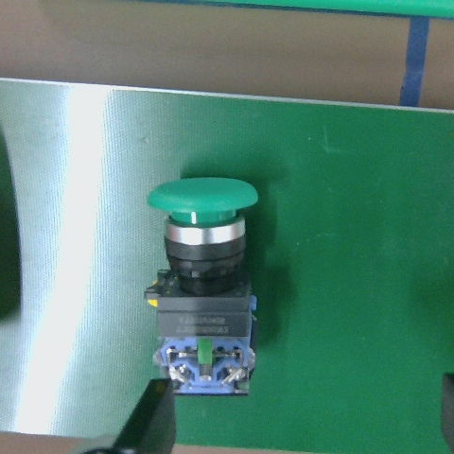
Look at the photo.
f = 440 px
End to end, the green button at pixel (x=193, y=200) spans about 3.8 centimeters.
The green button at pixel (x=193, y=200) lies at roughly 14.7 centimeters from the camera.
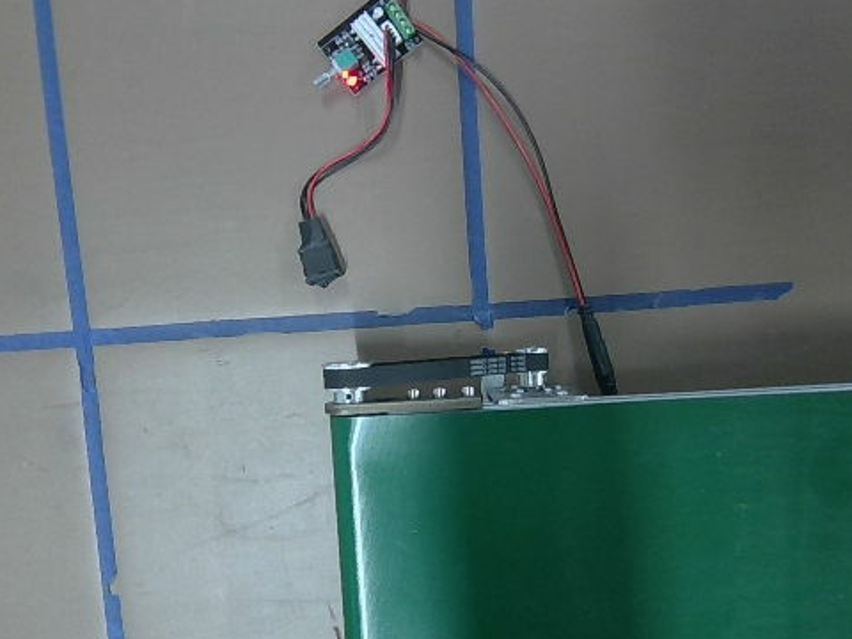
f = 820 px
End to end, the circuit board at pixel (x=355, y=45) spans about 5.2 centimeters.
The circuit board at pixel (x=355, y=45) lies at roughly 46.7 centimeters from the camera.
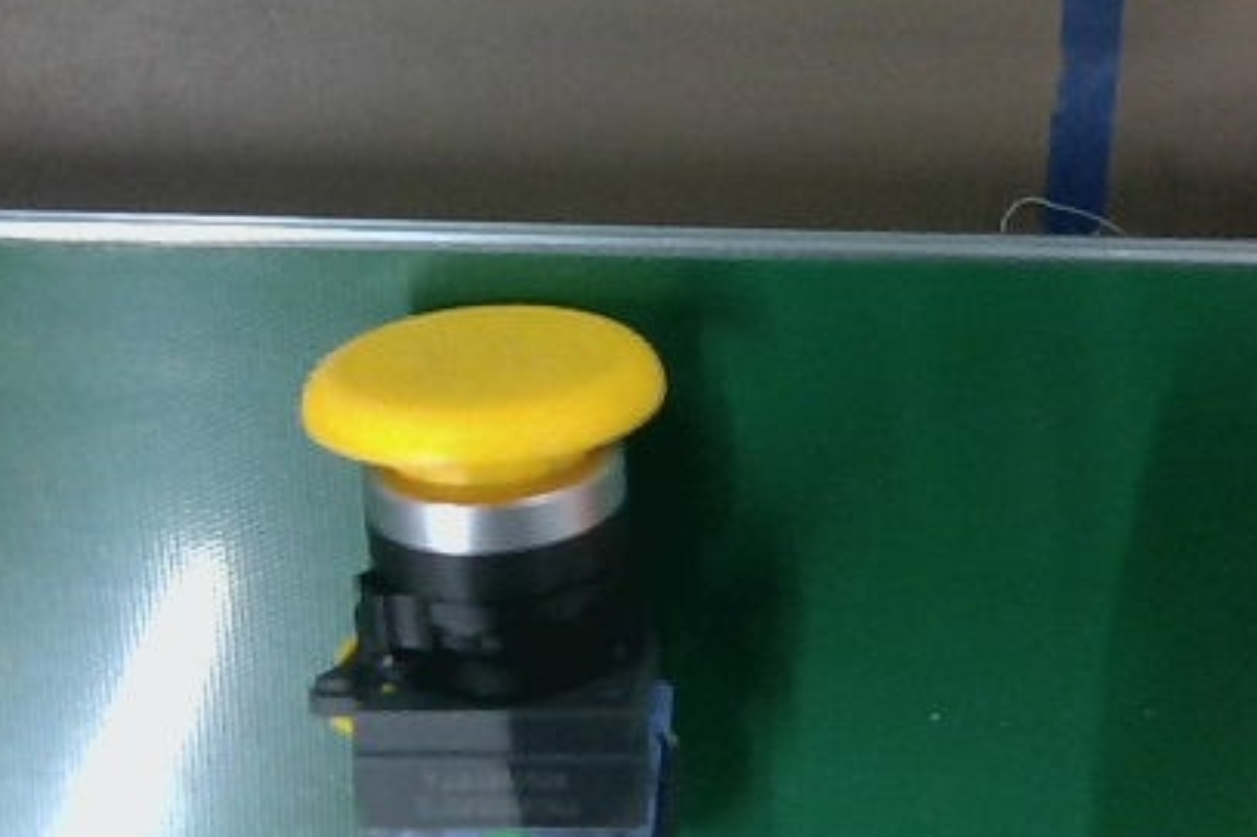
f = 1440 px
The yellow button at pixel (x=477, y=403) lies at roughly 15.0 centimeters from the camera.
